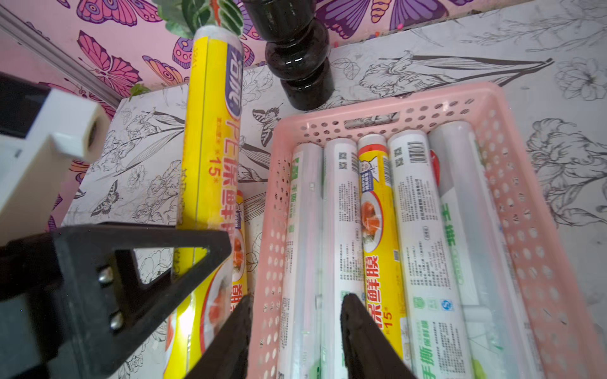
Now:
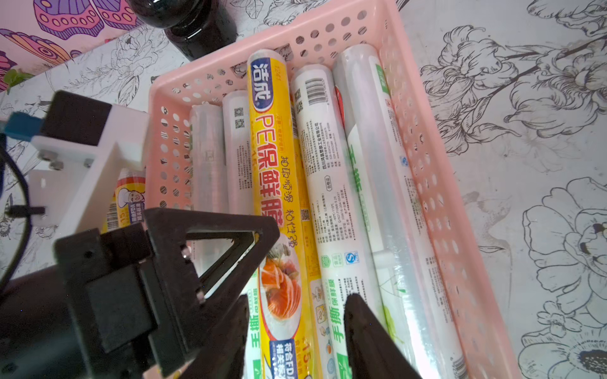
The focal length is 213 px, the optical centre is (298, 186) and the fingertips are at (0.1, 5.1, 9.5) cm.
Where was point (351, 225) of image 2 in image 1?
[447, 274]
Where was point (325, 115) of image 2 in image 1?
[424, 174]
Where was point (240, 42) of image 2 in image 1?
[359, 104]
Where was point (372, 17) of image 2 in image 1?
[478, 104]
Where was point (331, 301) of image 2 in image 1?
[423, 341]
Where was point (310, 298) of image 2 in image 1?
[399, 334]
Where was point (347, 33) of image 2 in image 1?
[451, 111]
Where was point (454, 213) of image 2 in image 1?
[565, 287]
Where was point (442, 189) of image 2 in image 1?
[551, 262]
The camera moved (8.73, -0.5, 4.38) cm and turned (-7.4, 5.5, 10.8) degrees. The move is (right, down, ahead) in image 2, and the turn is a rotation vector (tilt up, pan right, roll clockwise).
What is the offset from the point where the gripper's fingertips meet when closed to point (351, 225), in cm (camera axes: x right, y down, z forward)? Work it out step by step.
Match in image 1: (447, 274)
Lens distortion: small
With the camera's turn undone = (447, 274) rotated by (7.4, -5.5, -10.8) degrees = (424, 215)
Parallax in x = 424 - 351 = 73 px
Pixels from centre = 424 - 298 = 126 px
Depth = (focal length × move right - pixels from centre × move ahead) / parallax = (213 × 8.73 - 126 × 4.38) / 73 = (1859.49 - 551.88) / 73 = 1307.61 / 73 = 17.9 cm
Right of the camera ≈ 4.5 cm
Down from the camera ≈ 3.0 cm
Offset = (right, down, depth) - fingertips = (4.5, 3.0, 17.9) - (0.1, 5.1, 9.5) = (4.4, -2.1, 8.4) cm
Between the fingers? no
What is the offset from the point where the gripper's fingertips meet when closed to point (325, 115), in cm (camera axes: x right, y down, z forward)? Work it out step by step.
Match in image 1: (424, 174)
Lens distortion: small
With the camera's turn undone = (424, 174) rotated by (7.4, -5.5, -10.8) degrees = (393, 126)
Parallax in x = 393 - 325 = 68 px
Pixels from centre = 393 - 298 = 95 px
Depth = (focal length × move right - pixels from centre × move ahead) / parallax = (213 × 8.73 - 95 × 4.38) / 68 = (1859.49 - 416.1) / 68 = 1443.39 / 68 = 21.2 cm
Right of the camera ≈ 2.7 cm
Down from the camera ≈ -6.6 cm
Offset = (right, down, depth) - fingertips = (2.7, -6.6, 21.2) - (0.1, 5.1, 9.5) = (2.6, -11.7, 11.7) cm
Between the fingers? no
